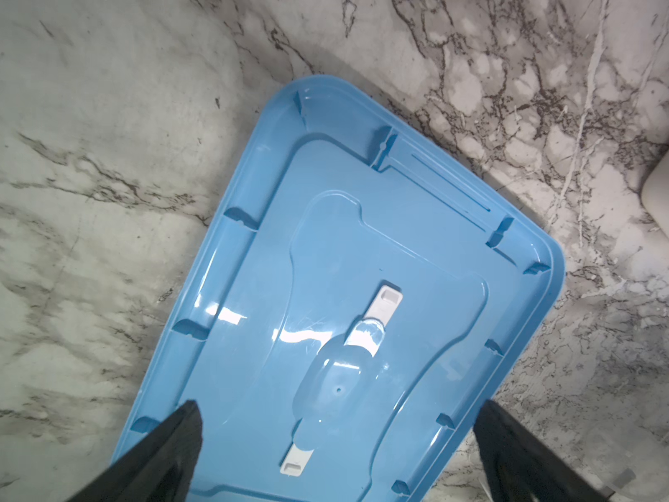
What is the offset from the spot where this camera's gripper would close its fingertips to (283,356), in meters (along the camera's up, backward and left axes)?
(-0.016, -0.103, 0.036)

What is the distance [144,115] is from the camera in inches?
5.92

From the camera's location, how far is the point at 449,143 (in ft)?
0.611

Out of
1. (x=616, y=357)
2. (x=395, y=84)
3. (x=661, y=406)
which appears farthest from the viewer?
(x=661, y=406)

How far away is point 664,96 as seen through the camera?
8.19 inches

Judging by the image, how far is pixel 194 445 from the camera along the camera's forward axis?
0.292 feet

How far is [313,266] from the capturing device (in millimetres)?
184

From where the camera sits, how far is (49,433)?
0.183 m

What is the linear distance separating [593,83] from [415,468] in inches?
12.53

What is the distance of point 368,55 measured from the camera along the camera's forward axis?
0.537 feet

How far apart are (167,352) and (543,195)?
11.14 inches

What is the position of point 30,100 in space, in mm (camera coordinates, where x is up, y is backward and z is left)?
(68, -141, 148)

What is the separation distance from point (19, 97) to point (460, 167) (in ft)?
0.766

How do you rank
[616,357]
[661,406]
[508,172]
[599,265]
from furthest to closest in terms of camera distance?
1. [661,406]
2. [616,357]
3. [599,265]
4. [508,172]

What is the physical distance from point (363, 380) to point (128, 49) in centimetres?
23.6

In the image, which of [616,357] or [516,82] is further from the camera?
[616,357]

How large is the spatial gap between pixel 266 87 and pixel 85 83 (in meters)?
0.087

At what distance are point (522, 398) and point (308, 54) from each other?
0.323m

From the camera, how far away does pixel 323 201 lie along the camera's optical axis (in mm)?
174

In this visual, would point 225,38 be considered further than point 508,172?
No

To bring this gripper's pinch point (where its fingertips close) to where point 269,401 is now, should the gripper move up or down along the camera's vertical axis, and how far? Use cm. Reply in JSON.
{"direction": "down", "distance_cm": 5.0}

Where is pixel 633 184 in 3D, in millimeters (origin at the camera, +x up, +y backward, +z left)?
(50, -223, -240)

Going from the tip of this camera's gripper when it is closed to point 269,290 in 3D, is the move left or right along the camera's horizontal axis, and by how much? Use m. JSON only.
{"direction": "left", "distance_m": 0.042}

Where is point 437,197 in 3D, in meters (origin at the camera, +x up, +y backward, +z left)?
(0.033, -0.188, -0.069)

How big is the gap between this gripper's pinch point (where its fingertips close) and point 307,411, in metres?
0.135

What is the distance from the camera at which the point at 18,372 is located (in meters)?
0.171

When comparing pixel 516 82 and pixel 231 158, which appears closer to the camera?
pixel 231 158
